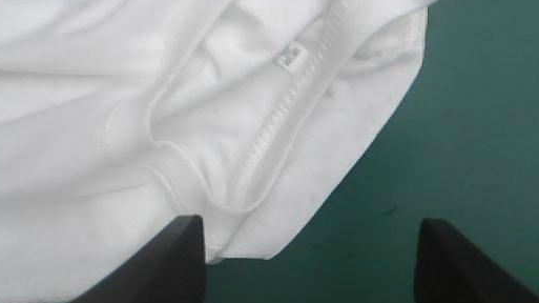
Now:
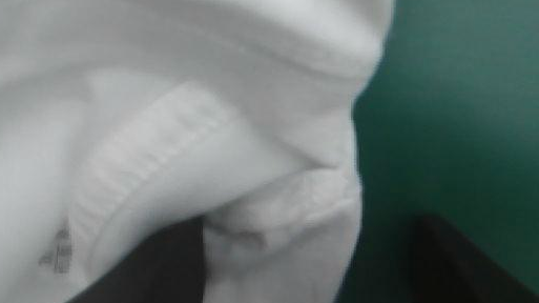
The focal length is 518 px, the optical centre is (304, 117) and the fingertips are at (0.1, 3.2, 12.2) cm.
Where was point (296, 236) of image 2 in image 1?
[399, 55]
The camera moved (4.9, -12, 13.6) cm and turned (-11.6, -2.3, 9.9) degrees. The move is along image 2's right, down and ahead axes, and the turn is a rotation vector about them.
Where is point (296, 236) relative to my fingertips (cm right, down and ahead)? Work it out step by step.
In image 1: (399, 55)
Lens distortion: small
Corrected for the turn = (399, 55) rotated by (11.6, 2.3, -9.9) degrees = (404, -75)
Disparity in y = -75 - 236 = -311 px
Pixels from centre = -75 - 117 = -192 px
Depth = (focal length * move down - pixels from centre * move ahead) / disparity = (518 * (-12) - (-192) * 13.6) / (-311) = (-6216 - (-2611.2)) / (-311) = -3604.8 / (-311) = 11.6 cm
Right of the camera = (x - centre x) * depth / focal length = (296 - 304) * 11.6 / 518 = -0.2 cm
Down from the camera = (y - centre y) * depth / focal length = (236 - 117) * 11.6 / 518 = 2.7 cm
Offset = (right, down, depth) - fingertips = (-0.2, 2.7, 11.6) - (0.1, 3.2, 12.2) = (-0.3, -0.5, -0.6) cm
Between the fingers? yes
